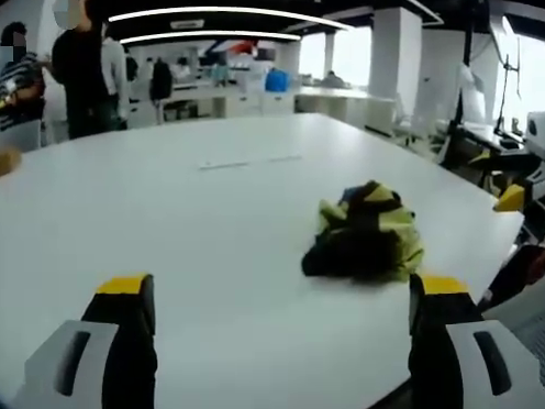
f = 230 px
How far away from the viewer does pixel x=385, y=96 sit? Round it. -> Estimated at 145in.
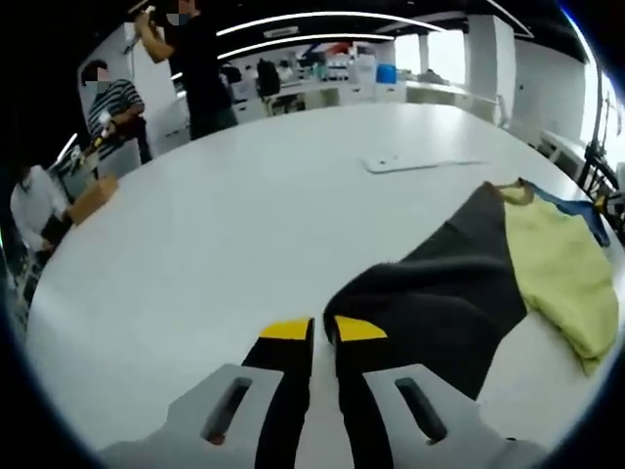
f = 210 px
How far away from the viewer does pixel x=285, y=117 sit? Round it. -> Estimated at 27in.
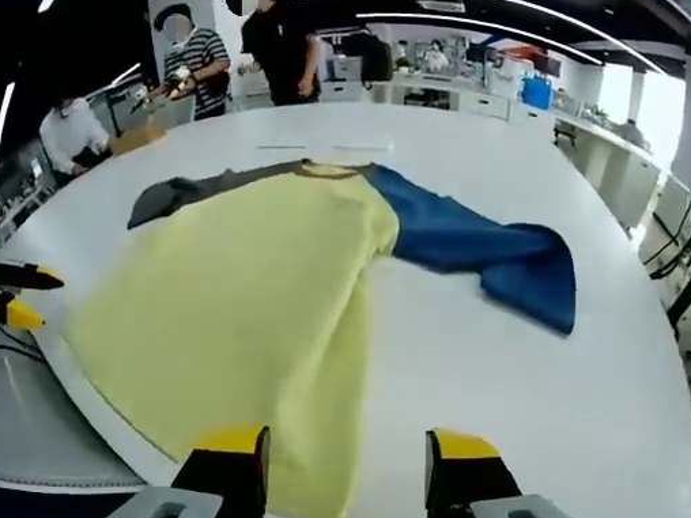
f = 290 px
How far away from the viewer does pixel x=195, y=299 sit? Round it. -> Estimated at 9in.
